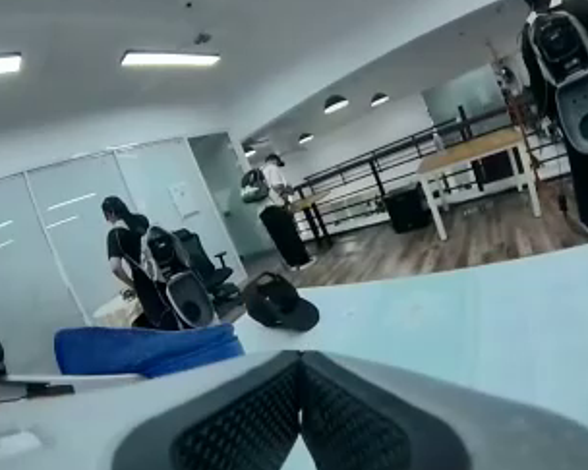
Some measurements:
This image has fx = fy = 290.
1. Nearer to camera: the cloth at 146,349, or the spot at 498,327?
That would be the cloth at 146,349.
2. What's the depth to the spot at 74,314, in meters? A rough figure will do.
I'd estimate 2.5 m.
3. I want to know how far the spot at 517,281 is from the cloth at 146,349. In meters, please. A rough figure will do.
roughly 0.7 m
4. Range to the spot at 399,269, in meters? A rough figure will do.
It's roughly 2.4 m from the lens.
